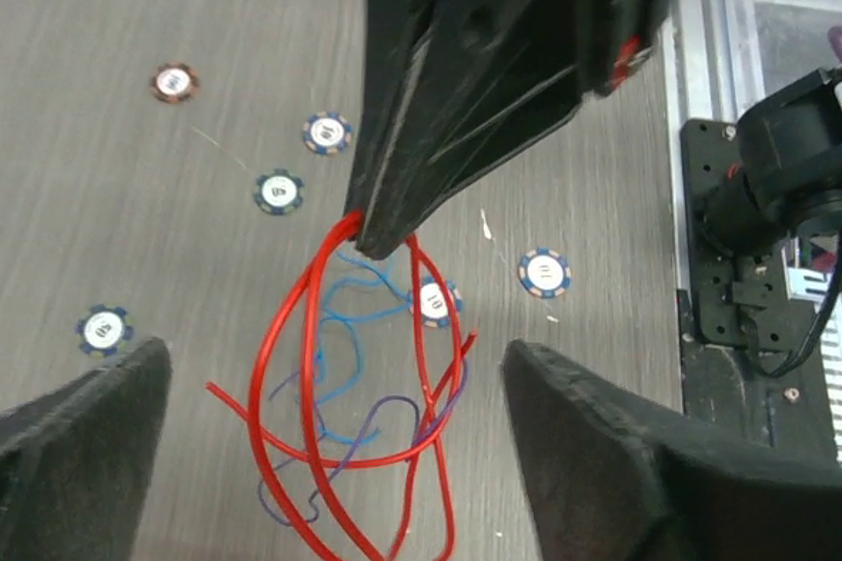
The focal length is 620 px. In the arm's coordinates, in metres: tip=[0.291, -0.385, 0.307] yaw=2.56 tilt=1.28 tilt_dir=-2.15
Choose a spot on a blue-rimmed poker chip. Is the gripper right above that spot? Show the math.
Blue-rimmed poker chip: pixel (102, 330)
Spot straight below the gripper: (344, 473)
Error right in the picture: about -0.175 m
Error up in the picture: about 0.098 m
Picture right, in the arm's axes = (cos(yaw), sin(yaw)) = (cos(2.56), sin(2.56)) = (-0.836, 0.549)
Picture up, in the arm's axes = (-sin(yaw), cos(yaw)) = (-0.549, -0.836)
Move = error right * picture right + error up * picture up = -0.175 * (-0.836, 0.549) + 0.098 * (-0.549, -0.836) = (0.092, -0.178) m
Goal = tip + move = (0.291, -0.385) + (0.092, -0.178) = (0.383, -0.563) m
Length of the move = sqrt(0.092^2 + (-0.178)^2) = 0.200 m
Lined up (within 0.02 m)? 0.200 >= 0.02, so no
